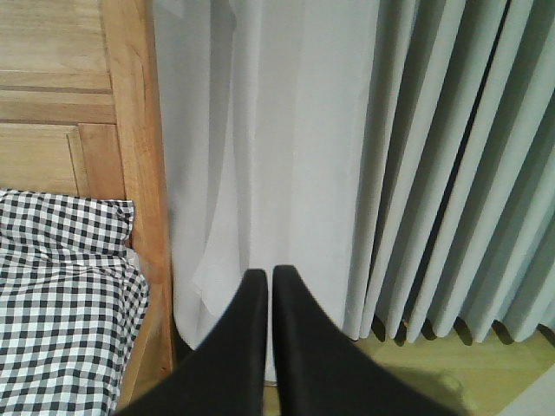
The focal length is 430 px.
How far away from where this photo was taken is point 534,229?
110.3cm

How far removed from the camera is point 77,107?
0.723m

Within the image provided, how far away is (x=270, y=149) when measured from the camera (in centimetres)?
84.5

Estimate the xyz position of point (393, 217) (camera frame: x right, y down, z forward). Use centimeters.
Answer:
(31.3, 6.9, 107.6)

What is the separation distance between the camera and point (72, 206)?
77.6cm

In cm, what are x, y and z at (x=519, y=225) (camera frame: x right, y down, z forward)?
(64.7, 9.0, 111.3)

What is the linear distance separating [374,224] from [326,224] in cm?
19.0

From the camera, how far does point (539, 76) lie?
91.6 cm

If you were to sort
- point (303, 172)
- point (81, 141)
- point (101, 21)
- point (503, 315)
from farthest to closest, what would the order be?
point (503, 315)
point (303, 172)
point (81, 141)
point (101, 21)

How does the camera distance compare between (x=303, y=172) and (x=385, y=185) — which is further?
(x=385, y=185)

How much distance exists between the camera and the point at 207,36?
32.04 inches

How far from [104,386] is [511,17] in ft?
3.111

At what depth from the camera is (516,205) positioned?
1121mm

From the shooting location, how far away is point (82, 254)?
757mm

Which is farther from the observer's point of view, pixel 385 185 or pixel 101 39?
pixel 385 185

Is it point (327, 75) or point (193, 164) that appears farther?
point (193, 164)

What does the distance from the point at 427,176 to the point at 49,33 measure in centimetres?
85.1

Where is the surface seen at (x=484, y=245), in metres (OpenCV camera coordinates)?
(0.574, 0.146, 1.149)

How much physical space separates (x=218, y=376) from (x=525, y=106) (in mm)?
1077

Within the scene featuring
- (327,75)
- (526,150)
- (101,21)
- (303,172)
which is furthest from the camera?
(526,150)

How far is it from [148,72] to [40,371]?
1.499ft

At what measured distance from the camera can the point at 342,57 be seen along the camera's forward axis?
804 mm

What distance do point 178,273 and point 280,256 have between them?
23.0cm
